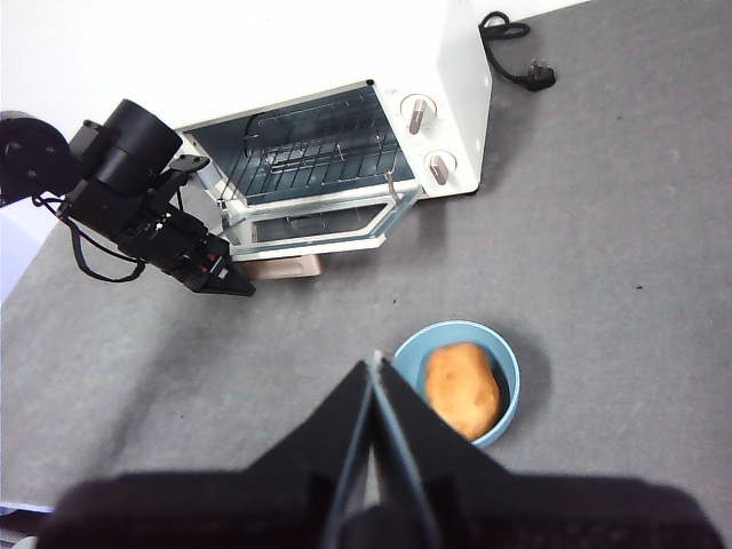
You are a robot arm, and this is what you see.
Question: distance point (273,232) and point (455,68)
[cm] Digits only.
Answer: 31.5

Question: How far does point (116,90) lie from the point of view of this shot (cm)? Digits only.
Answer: 100.5

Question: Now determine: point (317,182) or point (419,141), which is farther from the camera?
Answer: point (317,182)

